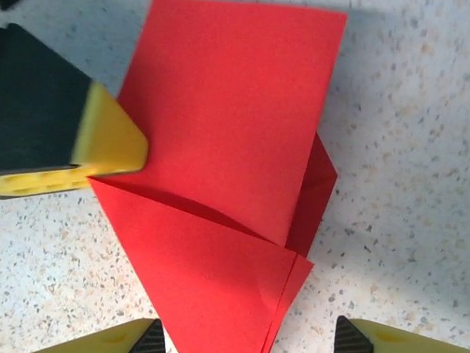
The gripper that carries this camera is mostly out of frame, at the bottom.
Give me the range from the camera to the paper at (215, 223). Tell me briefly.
Measured from the camera, the paper is 16.0 cm away.
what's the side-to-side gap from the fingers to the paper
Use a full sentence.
Lining my fingers up with the paper takes a sideways move of 1.4 cm to the left.
